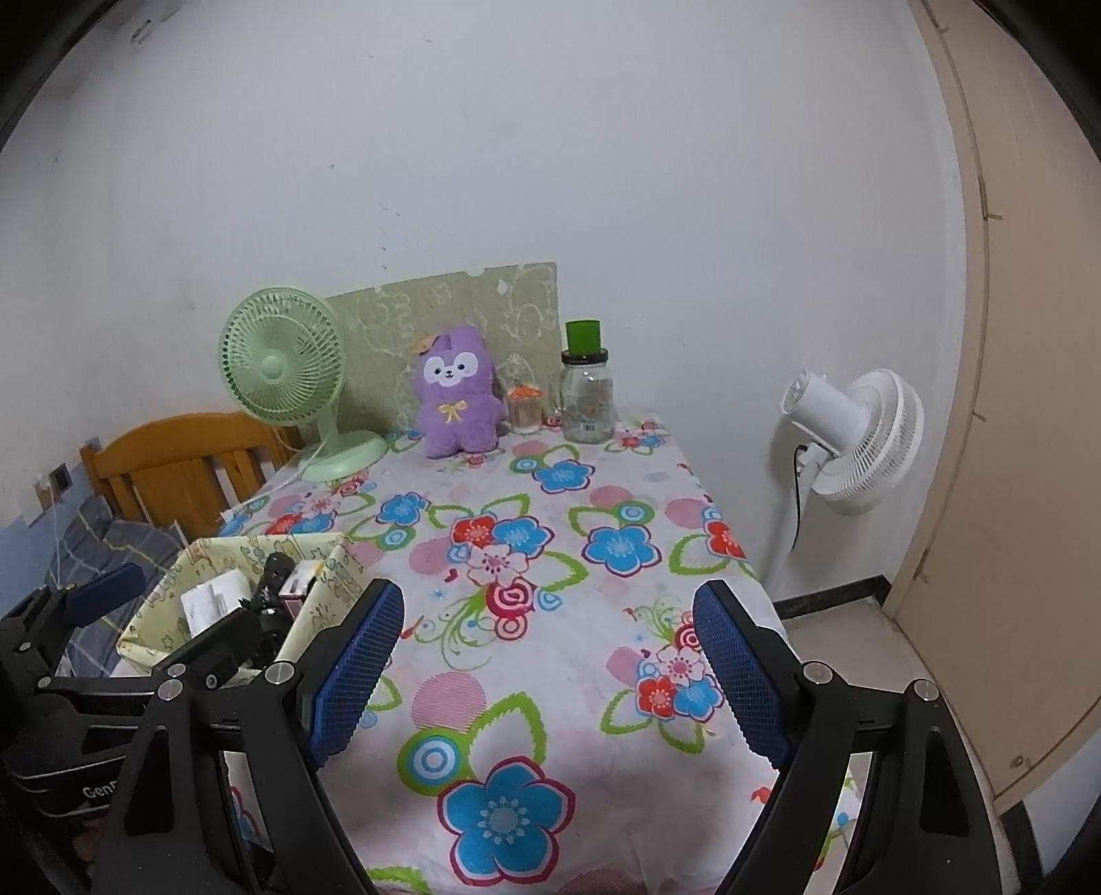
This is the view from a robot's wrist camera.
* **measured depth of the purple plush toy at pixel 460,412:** 647 millimetres
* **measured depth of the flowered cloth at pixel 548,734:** 252 millimetres
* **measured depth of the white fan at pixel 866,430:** 587 millimetres
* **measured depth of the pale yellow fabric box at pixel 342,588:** 292 millimetres
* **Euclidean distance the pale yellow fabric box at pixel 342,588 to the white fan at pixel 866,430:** 792 millimetres
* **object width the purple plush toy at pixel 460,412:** 121 millimetres
